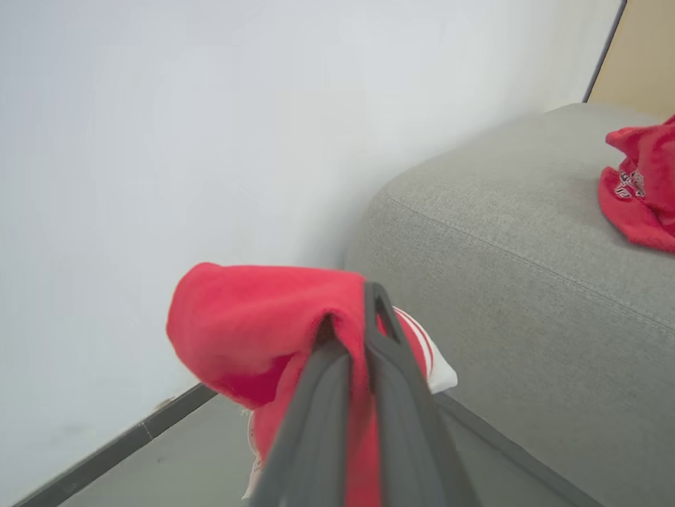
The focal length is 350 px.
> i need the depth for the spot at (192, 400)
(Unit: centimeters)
52.7 cm
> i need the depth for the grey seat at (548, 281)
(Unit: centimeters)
31.1 cm
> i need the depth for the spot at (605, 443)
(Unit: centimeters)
30.1 cm
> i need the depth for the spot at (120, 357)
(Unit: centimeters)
41.2 cm
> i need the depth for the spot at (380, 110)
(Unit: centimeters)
51.7 cm
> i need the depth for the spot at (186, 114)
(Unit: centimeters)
33.0 cm
